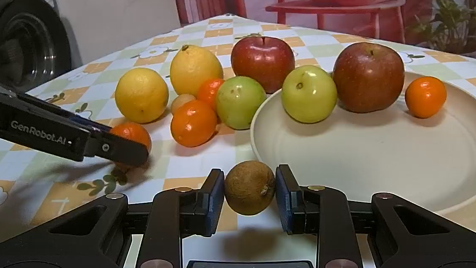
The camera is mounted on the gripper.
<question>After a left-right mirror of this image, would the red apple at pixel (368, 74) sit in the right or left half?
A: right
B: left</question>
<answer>B</answer>
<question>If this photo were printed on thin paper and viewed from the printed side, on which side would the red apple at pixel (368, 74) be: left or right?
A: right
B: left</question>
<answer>A</answer>
